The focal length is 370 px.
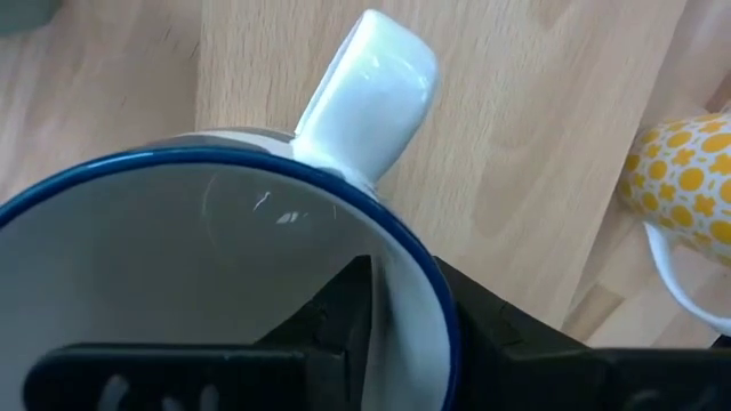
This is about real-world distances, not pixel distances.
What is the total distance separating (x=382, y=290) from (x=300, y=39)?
0.331ft

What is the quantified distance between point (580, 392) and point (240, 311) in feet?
0.383

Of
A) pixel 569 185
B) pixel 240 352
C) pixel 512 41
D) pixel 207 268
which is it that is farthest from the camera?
pixel 569 185

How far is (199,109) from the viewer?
0.144 m

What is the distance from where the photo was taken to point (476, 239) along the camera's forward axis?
0.179m

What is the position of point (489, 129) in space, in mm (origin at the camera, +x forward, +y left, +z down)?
(164, -54, -35)

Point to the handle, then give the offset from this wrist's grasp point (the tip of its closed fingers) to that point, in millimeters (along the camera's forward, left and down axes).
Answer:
[371,91], offset (-29, 9, -45)

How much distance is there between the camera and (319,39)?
0.467 feet

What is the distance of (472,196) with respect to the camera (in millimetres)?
172

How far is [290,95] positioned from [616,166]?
0.157 m

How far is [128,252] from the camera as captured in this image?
0.104 meters

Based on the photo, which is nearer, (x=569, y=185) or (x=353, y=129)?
(x=353, y=129)

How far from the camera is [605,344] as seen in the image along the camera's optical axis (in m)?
0.275

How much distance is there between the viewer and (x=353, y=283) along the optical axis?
0.274ft

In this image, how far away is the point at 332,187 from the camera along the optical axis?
2.44 inches

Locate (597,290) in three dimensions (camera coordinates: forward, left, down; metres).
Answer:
(0.258, -0.162, 0.058)

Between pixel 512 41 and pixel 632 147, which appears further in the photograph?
pixel 632 147

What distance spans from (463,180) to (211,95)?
112 millimetres
